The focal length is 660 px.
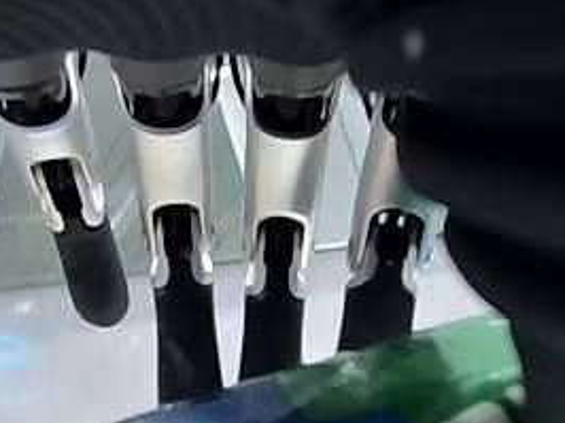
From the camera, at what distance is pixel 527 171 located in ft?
0.20

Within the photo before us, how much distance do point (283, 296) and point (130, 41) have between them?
0.09 metres

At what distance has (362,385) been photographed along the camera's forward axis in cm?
8.7

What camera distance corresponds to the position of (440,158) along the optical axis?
0.07 meters

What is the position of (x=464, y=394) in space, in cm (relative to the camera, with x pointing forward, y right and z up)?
(8.7, 2.4, -2.4)

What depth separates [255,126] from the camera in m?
0.14

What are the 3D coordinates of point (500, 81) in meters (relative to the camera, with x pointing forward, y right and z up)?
(0.061, 0.018, 0.010)

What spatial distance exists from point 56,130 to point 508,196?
10.0 centimetres

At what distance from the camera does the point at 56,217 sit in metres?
0.15

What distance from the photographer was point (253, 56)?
0.312 ft

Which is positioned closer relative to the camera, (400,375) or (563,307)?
(563,307)

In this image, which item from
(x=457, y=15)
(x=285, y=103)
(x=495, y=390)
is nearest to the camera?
(x=457, y=15)

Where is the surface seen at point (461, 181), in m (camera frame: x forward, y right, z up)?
(0.066, 0.017, 0.003)

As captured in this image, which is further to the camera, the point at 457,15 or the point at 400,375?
the point at 400,375

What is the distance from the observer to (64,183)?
14.6 cm

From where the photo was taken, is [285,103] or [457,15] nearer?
[457,15]

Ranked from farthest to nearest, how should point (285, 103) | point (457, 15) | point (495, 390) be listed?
point (285, 103) → point (495, 390) → point (457, 15)

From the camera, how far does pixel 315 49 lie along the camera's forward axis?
0.313 ft

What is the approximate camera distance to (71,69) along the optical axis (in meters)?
0.13

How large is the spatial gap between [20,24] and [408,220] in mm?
97

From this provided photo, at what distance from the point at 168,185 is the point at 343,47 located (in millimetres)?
80

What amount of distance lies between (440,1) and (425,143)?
14 mm

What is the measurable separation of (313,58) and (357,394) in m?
0.05
